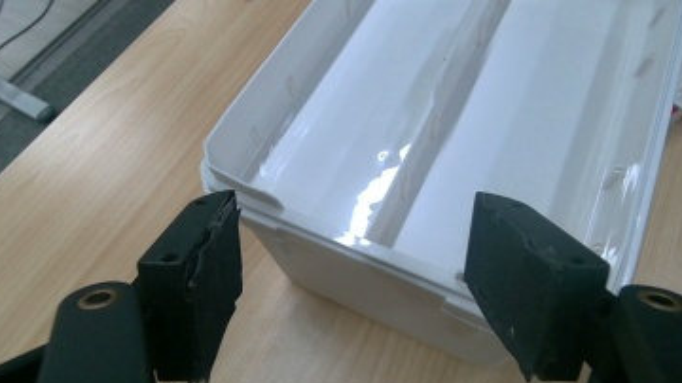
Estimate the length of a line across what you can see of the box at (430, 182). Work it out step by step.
Actual size ~ 17.9 cm
Endpoints: (205, 182), (652, 182)
Apparent size = 652 - 205 = 447 px
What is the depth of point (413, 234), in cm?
18.0
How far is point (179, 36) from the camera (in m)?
0.459
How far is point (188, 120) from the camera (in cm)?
39.4
